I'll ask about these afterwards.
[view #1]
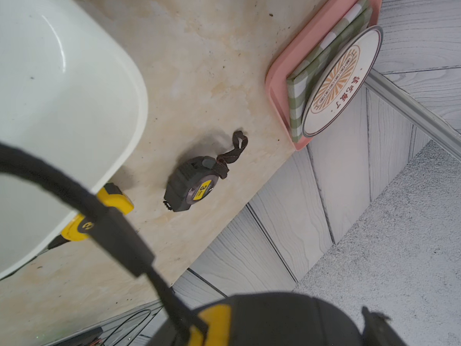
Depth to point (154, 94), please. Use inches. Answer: 9.4 inches
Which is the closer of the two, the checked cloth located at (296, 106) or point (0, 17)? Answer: point (0, 17)
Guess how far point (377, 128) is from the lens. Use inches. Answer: 22.3 inches
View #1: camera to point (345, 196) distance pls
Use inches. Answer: 22.8 inches
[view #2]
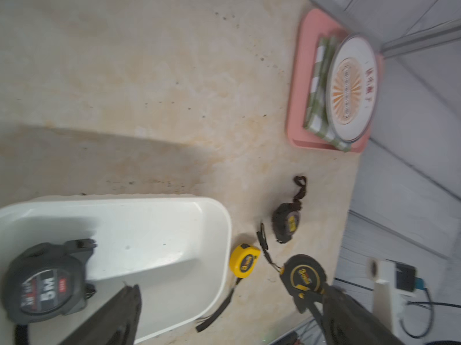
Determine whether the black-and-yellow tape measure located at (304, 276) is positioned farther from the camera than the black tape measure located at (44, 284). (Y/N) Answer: Y
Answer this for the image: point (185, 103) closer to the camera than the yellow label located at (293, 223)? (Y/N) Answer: Y
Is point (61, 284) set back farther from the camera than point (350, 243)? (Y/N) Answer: N
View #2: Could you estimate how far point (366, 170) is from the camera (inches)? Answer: 21.8 inches
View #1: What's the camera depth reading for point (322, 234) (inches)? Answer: 23.2 inches
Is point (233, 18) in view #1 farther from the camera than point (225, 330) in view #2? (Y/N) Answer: N
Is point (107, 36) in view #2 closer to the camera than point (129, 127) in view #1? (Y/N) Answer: N
